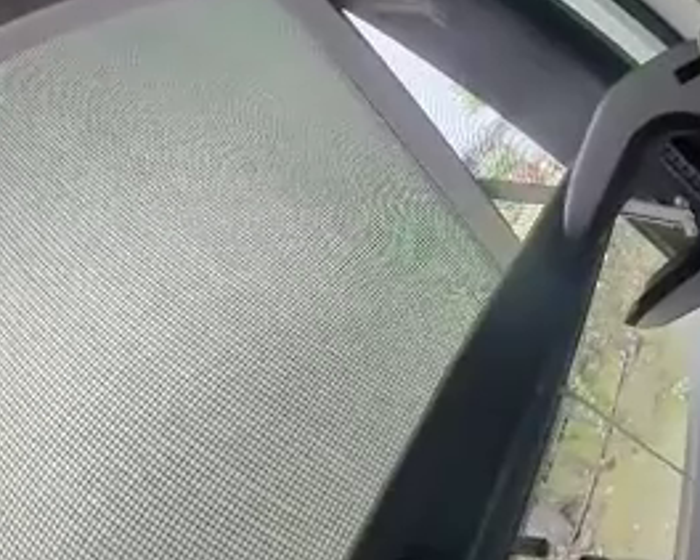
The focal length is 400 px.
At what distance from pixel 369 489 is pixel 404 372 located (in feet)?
0.439

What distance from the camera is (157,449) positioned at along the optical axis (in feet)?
1.016

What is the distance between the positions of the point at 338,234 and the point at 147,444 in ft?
0.914

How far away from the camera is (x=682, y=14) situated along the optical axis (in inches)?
73.62

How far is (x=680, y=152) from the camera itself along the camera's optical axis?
35.5 centimetres

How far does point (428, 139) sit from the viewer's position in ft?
1.834

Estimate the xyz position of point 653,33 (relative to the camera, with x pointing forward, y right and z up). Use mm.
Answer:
(1413, 1241, 1247)

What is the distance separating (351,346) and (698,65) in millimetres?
374

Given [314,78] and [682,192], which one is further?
[314,78]

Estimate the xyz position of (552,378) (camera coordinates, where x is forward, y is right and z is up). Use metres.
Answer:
(0.115, 0.064, -0.031)

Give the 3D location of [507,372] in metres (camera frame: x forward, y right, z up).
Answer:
(0.116, 0.048, -0.029)

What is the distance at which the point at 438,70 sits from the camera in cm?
52.9

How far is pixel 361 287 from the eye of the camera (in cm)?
46.1

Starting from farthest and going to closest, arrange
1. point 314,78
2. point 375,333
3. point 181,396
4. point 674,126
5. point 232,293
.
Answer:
point 314,78, point 375,333, point 232,293, point 181,396, point 674,126

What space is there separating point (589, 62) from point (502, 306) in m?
0.418

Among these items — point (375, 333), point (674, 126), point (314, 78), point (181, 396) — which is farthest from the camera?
point (314, 78)

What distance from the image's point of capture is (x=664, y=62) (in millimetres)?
119

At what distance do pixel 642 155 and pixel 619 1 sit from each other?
2117mm

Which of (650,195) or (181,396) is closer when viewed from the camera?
(181,396)

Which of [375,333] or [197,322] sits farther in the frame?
[375,333]

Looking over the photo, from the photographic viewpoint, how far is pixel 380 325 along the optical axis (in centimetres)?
45.3

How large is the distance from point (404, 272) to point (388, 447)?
0.691 ft

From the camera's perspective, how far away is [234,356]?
368 millimetres
